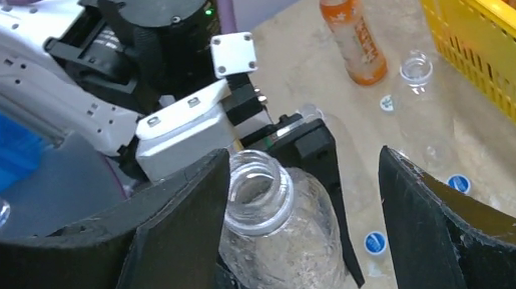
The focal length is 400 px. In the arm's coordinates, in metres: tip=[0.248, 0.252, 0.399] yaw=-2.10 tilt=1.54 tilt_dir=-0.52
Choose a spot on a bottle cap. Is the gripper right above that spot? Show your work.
Bottle cap: pixel (376, 239)
Where the gripper would land: (336, 201)
Gap right in the image ≈ -0.041 m, after correcting for the viewing angle (in raw pixels, the point is right of the landing spot)
Gap up in the image ≈ 0.092 m, after correcting for the viewing angle (in raw pixels, the point is below the landing spot)
Image right, in the arm's axes = (cos(yaw), sin(yaw)) = (cos(-2.10), sin(-2.10)) = (-0.505, -0.863)
Image up, in the arm's axes = (-sin(yaw), cos(yaw)) = (0.863, -0.505)
Move = gap right × image right + gap up × image up = -0.041 × (-0.505, -0.863) + 0.092 × (0.863, -0.505) = (0.100, -0.011) m
Target = tip + move = (0.248, 0.252) + (0.100, -0.011) = (0.348, 0.241) m
Length of the move = √(0.100² + (-0.011)²) = 0.101 m
Lined up (within 0.02 m)? 0.101 ≥ 0.02, so no
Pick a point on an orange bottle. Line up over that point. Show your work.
Orange bottle: pixel (341, 0)
Where the gripper would land: (336, 201)
Gap right in the image ≈ -0.022 m
Gap up in the image ≈ 0.344 m
Image right, in the arm's axes = (cos(yaw), sin(yaw)) = (cos(-2.10), sin(-2.10)) = (-0.505, -0.863)
Image up, in the arm's axes = (-sin(yaw), cos(yaw)) = (0.863, -0.505)
Move = gap right × image right + gap up × image up = -0.022 × (-0.505, -0.863) + 0.344 × (0.863, -0.505) = (0.308, -0.155) m
Target = tip + move = (0.248, 0.252) + (0.308, -0.155) = (0.556, 0.097) m
Length of the move = √(0.308² + (-0.155)²) = 0.345 m
Already lined up (within 0.02 m)? 0.345 ≥ 0.02, so no
